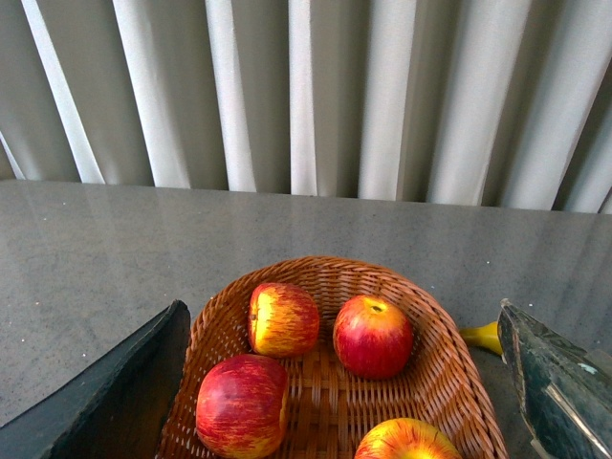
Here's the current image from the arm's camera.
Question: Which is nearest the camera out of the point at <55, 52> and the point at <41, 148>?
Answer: point at <55, 52>

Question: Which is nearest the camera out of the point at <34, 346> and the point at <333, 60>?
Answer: point at <34, 346>

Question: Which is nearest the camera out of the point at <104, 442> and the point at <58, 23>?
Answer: point at <104, 442>

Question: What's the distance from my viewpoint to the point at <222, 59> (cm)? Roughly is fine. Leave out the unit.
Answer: 59

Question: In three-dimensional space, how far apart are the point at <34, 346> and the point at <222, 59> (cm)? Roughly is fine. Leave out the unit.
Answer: 46

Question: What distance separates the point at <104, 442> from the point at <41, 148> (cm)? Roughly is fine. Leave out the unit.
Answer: 86

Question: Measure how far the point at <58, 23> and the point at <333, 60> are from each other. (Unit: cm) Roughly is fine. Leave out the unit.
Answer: 42

